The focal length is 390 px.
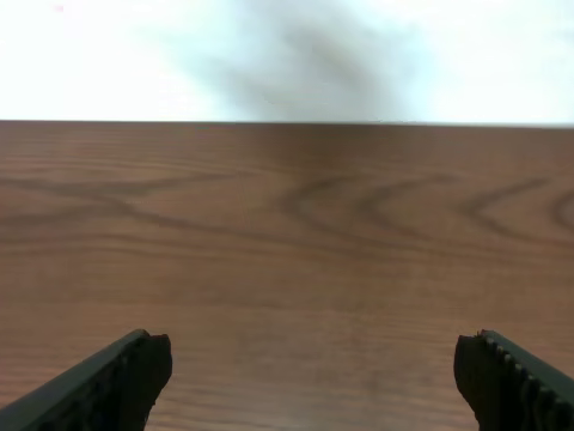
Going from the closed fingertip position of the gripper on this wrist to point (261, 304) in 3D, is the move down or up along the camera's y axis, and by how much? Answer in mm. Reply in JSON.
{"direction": "down", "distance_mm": 58}

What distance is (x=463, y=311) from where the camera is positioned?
0.380 metres

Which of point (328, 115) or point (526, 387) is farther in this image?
point (328, 115)

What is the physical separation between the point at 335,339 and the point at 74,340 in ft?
0.871

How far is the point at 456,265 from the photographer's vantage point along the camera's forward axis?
1.296 ft

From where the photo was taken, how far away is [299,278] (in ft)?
1.334

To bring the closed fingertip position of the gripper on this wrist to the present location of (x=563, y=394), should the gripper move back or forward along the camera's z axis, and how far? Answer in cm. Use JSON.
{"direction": "back", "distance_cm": 3.4}

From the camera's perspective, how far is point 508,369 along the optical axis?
0.075 meters

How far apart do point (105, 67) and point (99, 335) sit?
267mm

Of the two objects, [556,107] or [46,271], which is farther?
[46,271]

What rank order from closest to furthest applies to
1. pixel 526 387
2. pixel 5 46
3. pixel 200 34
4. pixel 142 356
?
pixel 526 387, pixel 142 356, pixel 200 34, pixel 5 46

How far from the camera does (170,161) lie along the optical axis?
0.461 metres

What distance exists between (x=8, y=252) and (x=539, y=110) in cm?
60.3

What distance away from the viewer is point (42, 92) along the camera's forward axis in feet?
1.432

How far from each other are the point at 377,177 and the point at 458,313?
0.166 m

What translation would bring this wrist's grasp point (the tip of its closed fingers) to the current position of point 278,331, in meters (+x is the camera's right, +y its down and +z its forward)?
(-0.014, 0.082, 0.298)

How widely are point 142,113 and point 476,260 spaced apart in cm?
40.8

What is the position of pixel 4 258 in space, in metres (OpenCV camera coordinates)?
(-0.308, 0.046, 0.444)

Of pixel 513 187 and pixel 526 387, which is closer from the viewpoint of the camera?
pixel 526 387

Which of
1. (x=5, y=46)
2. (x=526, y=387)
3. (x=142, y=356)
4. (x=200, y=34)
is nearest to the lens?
(x=526, y=387)

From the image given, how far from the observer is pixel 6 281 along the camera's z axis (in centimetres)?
43.5

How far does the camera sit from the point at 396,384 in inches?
14.44

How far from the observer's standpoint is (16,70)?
1.313ft

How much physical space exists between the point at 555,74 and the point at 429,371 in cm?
30.9

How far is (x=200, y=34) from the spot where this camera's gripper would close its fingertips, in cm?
31.5

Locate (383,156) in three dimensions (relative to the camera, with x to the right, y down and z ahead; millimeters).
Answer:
(111, -68, 439)

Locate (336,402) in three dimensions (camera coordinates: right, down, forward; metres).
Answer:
(0.048, 0.179, 0.367)
